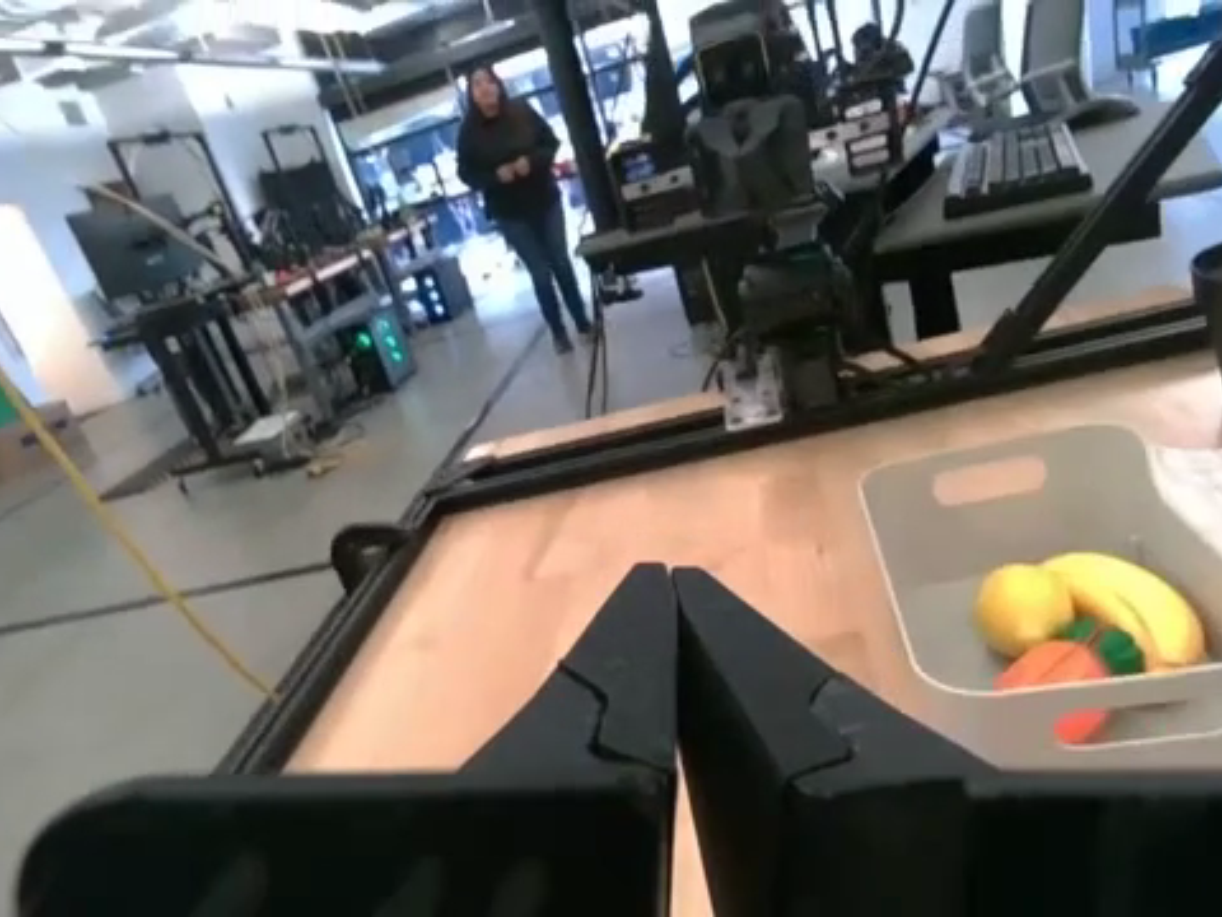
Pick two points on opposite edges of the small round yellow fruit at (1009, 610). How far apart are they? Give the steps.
Real size ~ 4.3 cm
Endpoints: (978, 626), (1062, 584)
Apparent size = sqrt((1062 - 978)**2 + (626 - 584)**2) = 94 px
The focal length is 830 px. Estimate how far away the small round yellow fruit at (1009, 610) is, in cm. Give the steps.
Distance from the camera = focal length * real size / apparent size = 830 * 4.3 / 94 = 38.0 cm
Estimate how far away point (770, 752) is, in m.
0.064
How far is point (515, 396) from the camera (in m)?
4.700
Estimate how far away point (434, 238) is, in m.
6.293
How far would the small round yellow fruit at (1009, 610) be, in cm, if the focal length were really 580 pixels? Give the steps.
Distance from the camera = focal length * real size / apparent size = 580 * 4.3 / 94 = 26.5 cm
